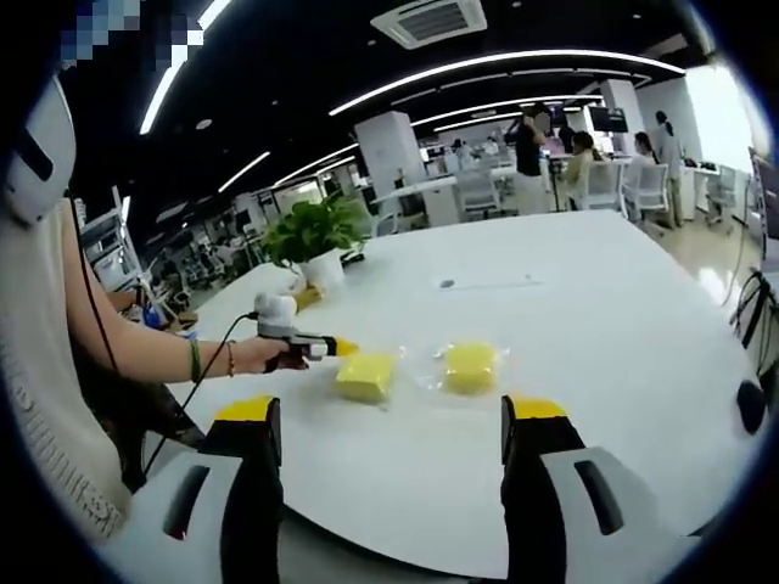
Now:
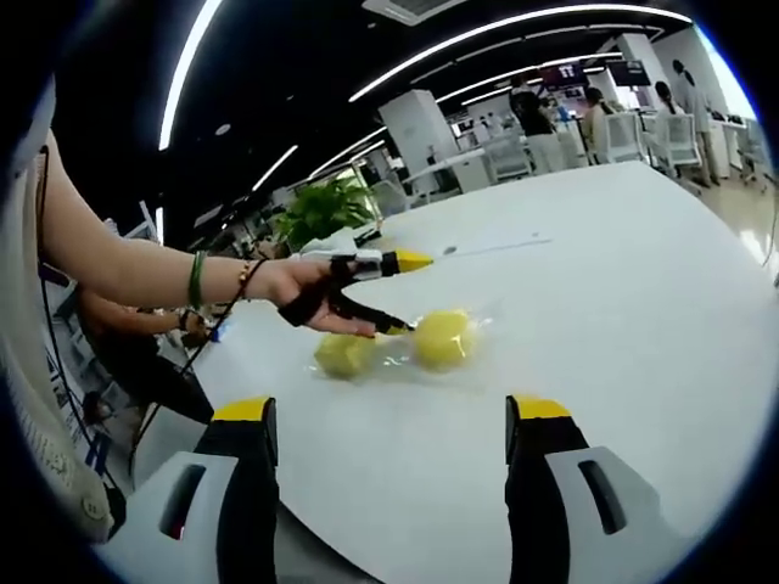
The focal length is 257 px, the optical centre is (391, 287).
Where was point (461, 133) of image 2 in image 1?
[430, 158]
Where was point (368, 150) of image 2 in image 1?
[335, 165]
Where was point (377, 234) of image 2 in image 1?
[361, 257]
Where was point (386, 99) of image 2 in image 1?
[365, 117]
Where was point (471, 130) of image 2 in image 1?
[441, 157]
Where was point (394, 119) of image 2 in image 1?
[368, 138]
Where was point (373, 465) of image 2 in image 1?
[431, 482]
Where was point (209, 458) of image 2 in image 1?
on the gripper
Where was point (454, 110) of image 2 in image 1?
[425, 134]
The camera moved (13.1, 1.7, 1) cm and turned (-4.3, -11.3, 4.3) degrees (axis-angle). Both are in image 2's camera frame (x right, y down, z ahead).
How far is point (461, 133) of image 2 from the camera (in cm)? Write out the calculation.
Match in image 1: (430, 158)
Lens distortion: too large to triangulate
Depth ≈ 479.1 cm
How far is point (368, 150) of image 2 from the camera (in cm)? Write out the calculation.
Match in image 1: (335, 165)
Lens distortion: too large to triangulate
Depth ≈ 503.8 cm
